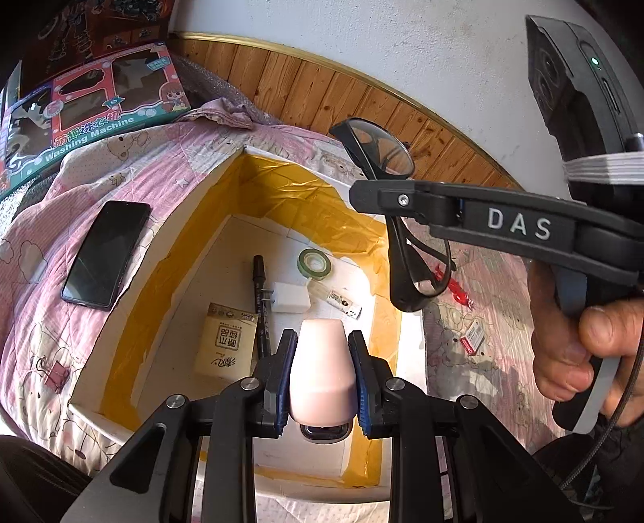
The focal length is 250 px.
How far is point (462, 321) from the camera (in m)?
0.415
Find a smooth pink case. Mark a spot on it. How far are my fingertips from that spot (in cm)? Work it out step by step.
Where the fingertips would meet: at (321, 337), depth ≈ 13.1 cm
Smooth pink case: at (322, 374), depth ≈ 7.7 cm
Forward = object depth − fingertip depth = 7.7 − 13.1 = -5.4 cm
Right of the fingertips ≈ 0.0 cm
Down from the fingertips ≈ -0.1 cm
Distance = √(forward² + right² + down²) = √((-5.4)² + 0.0² + (-0.1)²) = 5.4 cm
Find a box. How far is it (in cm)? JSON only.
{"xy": [121, 322], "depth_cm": 12.5}
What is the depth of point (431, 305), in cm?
40.6
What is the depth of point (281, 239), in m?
0.354
